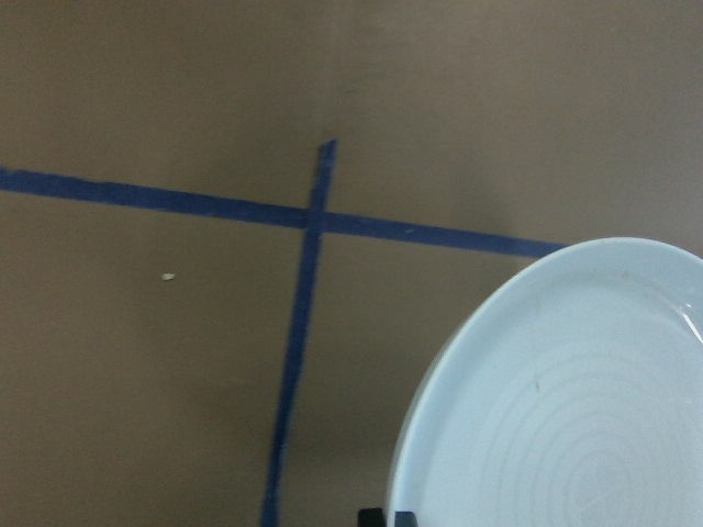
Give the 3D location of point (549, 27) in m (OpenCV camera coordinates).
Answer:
(0.112, -0.135, 0.288)

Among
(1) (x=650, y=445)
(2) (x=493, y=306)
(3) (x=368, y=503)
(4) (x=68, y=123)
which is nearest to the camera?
(2) (x=493, y=306)

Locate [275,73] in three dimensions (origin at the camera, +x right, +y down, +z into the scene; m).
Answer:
(-0.037, -0.092, 0.243)

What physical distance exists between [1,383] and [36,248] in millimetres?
59

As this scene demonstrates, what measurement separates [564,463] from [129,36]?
24.9 cm

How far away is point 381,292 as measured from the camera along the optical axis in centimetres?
26.5

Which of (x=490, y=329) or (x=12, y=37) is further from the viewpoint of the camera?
(x=12, y=37)

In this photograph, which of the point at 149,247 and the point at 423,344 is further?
the point at 423,344

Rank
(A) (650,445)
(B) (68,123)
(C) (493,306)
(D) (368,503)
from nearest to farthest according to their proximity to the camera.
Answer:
(C) (493,306), (A) (650,445), (B) (68,123), (D) (368,503)

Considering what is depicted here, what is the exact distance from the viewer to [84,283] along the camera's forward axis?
0.223 m

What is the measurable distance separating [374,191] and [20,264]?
6.40 inches

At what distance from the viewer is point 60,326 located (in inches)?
8.68

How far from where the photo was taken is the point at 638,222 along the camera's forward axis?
1.028ft

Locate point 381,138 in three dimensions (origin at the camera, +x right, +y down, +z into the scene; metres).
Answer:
(0.015, -0.065, 0.261)

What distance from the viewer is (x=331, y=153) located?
25.3 cm

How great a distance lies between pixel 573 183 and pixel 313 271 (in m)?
0.163

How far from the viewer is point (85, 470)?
0.225 m

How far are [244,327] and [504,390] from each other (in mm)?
125

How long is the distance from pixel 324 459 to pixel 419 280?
10.4cm

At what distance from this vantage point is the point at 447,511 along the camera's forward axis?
0.552 feet

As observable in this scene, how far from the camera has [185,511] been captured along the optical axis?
239mm

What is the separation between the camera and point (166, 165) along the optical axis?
9.09 inches

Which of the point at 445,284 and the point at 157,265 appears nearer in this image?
the point at 157,265
